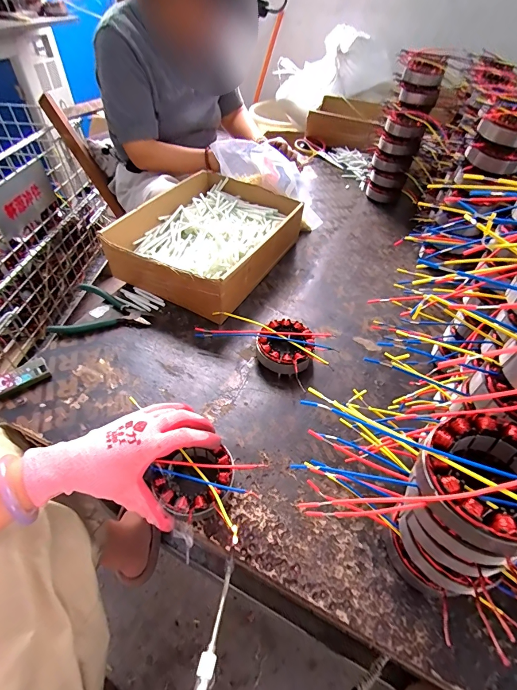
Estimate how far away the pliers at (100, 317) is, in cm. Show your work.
Opposite edges: (50, 326), (158, 311)
True size across the view ≈ 17.7 cm
Apparent size = √((158 − 50)² + (326 − 311)²) = 109 px
Focal length ≈ 340 px
Depth = focal length × true size ÷ apparent size = 340 × 17.7 ÷ 109 = 55.2 cm
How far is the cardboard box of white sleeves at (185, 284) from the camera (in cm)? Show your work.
Opposite edges: (100, 241), (301, 204)
True size across the view ≈ 39.1 cm
Apparent size = √((301 − 100)² + (241 − 204)²) = 204 px
Depth = focal length × true size ÷ apparent size = 340 × 39.1 ÷ 204 = 65.2 cm
